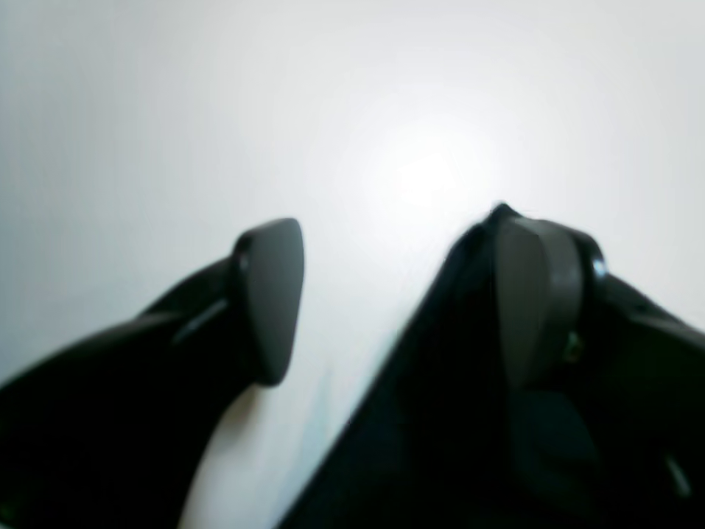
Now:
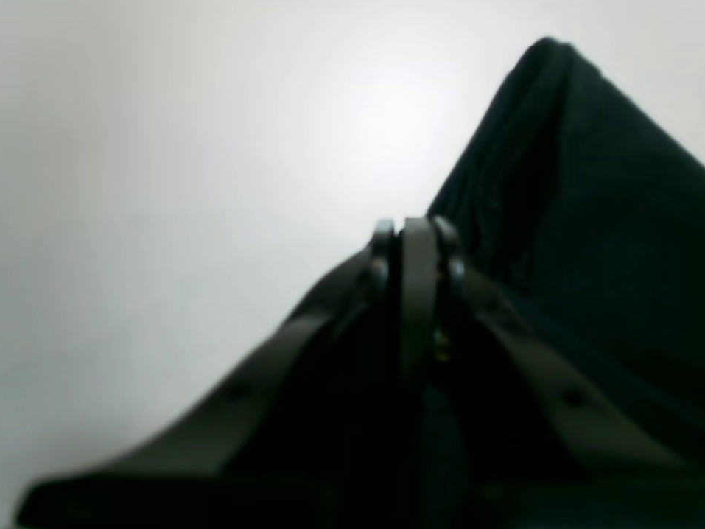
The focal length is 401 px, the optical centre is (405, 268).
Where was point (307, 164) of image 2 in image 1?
[320, 326]
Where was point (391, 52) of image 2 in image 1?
[390, 230]
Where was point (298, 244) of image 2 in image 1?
[311, 394]
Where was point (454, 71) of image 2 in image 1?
[443, 243]
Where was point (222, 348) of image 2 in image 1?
[245, 487]
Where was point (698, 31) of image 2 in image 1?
[657, 191]
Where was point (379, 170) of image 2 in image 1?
[379, 329]
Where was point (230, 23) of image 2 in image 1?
[264, 215]
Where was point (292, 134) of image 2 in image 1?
[309, 301]
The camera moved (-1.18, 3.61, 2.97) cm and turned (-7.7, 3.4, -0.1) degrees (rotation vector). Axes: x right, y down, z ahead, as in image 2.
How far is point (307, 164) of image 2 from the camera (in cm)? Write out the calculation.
Match in image 1: (320, 326)
Lens distortion: small
Corrected for the turn = (320, 326) rotated by (7.7, -3.4, 0.1) degrees = (296, 272)
Parallax in y = 272 - 164 = 108 px
Pixels from centre = 272 - 268 = 4 px
Depth = (focal length * move down - pixels from centre * move ahead) / parallax = (401 * 3.61 - 4 * 2.97) / 108 = (1447.61 - 11.88) / 108 = 1435.73 / 108 = 13.3 cm
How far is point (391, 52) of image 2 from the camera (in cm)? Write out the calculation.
Match in image 1: (390, 230)
Lens distortion: small
Corrected for the turn = (390, 230) rotated by (7.7, -3.4, 0.1) degrees = (366, 174)
Parallax in y = 174 - 52 = 122 px
Pixels from centre = 174 - 268 = -94 px
Depth = (focal length * move down - pixels from centre * move ahead) / parallax = (401 * 3.61 - (-94) * 2.97) / 122 = (1447.61 - (-279.18)) / 122 = 1726.79 / 122 = 14.2 cm
